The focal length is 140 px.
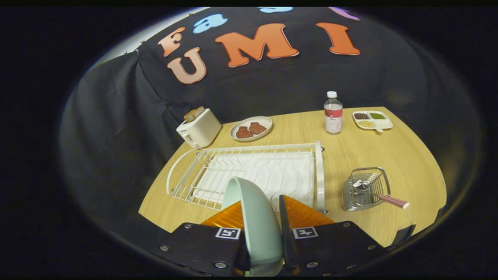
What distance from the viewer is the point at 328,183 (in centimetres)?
33.4

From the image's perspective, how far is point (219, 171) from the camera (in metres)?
0.500

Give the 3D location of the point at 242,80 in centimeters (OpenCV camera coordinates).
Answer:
(-3.5, -32.0, 62.4)

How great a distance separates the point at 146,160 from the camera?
857mm

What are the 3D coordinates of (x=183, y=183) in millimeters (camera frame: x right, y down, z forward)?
(-225, 161, 435)

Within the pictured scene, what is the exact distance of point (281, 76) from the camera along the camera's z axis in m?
0.564

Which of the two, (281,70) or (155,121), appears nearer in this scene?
(281,70)

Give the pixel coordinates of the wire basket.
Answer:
(368, 188)

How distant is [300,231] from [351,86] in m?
0.698

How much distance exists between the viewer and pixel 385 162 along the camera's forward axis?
0.960 feet

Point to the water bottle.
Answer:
(333, 113)

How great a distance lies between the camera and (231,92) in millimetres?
686

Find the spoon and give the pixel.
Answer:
(385, 198)

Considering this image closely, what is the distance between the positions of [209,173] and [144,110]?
777 millimetres

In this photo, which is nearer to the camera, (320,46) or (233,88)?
(320,46)

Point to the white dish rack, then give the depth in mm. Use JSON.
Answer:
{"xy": [250, 171], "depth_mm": 452}

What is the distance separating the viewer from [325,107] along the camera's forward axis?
414 millimetres

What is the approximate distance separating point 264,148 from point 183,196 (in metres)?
0.352

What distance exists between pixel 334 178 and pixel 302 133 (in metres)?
0.244

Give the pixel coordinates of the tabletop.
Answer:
[401,160]

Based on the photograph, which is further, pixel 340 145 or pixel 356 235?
pixel 340 145

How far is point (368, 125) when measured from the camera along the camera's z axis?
41.7 cm

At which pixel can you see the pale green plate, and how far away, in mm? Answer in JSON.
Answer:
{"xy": [253, 221], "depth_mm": 83}
